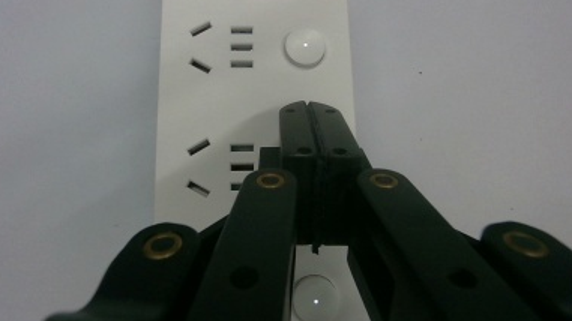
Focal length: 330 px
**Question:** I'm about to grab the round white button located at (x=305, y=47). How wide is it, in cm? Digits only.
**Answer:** 1.4

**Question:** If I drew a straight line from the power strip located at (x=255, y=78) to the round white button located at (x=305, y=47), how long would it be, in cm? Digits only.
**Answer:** 2.1

